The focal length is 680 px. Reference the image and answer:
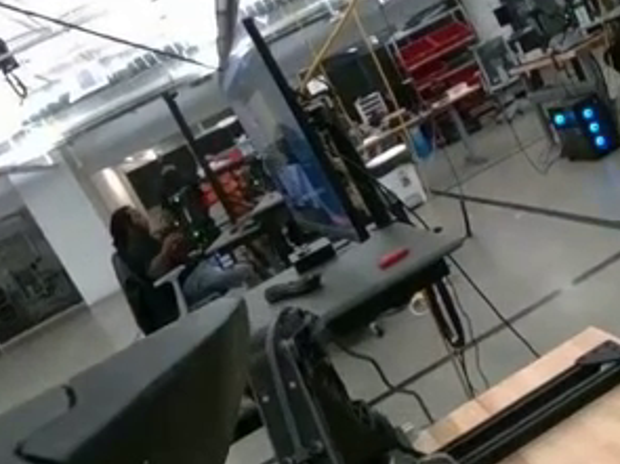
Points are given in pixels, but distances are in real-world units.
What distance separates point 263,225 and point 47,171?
8.190 feet

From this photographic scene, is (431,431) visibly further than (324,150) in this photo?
No

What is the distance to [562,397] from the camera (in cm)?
90.3

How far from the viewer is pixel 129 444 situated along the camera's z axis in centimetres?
7.2

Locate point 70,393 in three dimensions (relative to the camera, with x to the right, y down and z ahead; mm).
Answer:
(-25, 17, 76)

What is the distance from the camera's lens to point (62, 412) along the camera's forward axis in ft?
0.23

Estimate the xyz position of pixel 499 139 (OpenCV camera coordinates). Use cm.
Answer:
(174.7, -85.2, 612.3)

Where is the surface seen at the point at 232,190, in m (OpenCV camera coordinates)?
(-0.543, -0.306, 5.054)

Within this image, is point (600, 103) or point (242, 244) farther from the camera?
point (600, 103)

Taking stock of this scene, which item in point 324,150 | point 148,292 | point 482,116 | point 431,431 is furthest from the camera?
point 482,116

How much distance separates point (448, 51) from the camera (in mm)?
5564

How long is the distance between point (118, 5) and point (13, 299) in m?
2.33

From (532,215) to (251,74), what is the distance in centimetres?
362.9

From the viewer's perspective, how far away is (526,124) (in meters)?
6.06

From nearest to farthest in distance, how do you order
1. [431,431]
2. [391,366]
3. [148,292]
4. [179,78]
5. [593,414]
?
[593,414] < [431,431] < [391,366] < [148,292] < [179,78]

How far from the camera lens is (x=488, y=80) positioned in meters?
5.60

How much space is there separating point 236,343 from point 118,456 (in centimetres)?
3.3

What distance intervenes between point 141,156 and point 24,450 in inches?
219.31

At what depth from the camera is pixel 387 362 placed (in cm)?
350.2

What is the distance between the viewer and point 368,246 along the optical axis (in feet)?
5.44

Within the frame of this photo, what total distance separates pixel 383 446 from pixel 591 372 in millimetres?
325

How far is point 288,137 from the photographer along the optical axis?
4.248ft

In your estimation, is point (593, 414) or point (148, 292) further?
point (148, 292)
